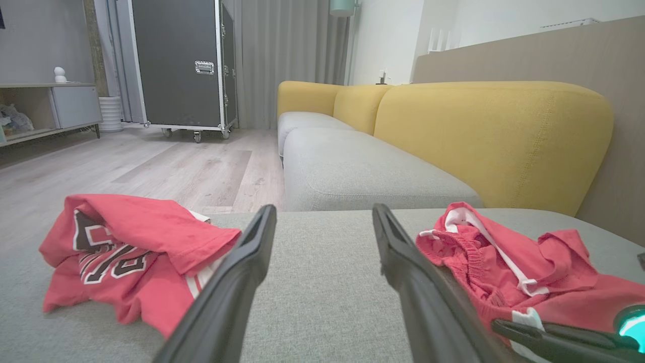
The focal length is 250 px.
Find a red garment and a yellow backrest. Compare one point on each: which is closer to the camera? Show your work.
Red garment: at (128, 247), depth ≈ 21.5 cm
Yellow backrest: at (516, 135), depth ≈ 69.1 cm
Comparison: 21.5 < 69.1
Closer to the camera: red garment
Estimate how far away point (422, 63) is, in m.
1.68
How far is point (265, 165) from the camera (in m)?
1.90
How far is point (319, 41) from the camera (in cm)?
317.0
